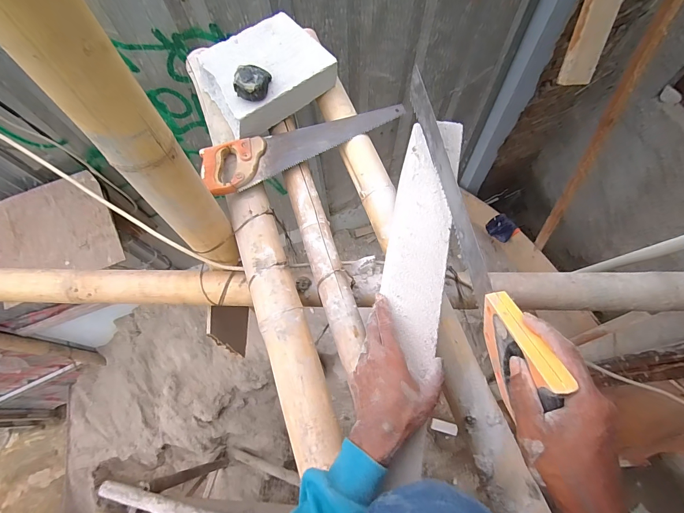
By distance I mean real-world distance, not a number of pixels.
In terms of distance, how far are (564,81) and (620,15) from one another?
3.423 ft

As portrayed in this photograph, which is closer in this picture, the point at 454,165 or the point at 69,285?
the point at 454,165

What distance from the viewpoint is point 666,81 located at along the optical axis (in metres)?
1.691

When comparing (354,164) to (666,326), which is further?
(666,326)

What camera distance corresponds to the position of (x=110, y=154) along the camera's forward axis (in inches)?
18.01

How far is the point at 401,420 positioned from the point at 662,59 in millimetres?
2290

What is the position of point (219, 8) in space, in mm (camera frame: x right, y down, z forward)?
(-373, -756, 1035)

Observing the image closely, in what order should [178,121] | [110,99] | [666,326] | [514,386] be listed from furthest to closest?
1. [178,121]
2. [666,326]
3. [110,99]
4. [514,386]

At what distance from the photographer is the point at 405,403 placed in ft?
1.183

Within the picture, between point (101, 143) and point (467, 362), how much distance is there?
644 mm

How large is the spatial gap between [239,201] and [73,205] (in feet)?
3.042

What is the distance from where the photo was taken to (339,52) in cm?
130.0

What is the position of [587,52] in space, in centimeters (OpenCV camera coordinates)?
(78.0, -65.0, 107.9)

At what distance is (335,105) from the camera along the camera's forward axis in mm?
811

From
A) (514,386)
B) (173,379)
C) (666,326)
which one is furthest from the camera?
(173,379)

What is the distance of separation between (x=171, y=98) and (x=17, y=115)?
436 mm

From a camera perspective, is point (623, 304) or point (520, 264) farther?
point (520, 264)

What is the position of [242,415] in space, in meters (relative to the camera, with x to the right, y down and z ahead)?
(-0.651, 1.036, 2.216)

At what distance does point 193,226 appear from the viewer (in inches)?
24.41

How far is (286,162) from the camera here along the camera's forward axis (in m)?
0.748

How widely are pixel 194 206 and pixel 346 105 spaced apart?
44.7 cm

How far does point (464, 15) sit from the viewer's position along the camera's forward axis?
134.2 cm

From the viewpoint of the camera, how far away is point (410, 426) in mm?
353
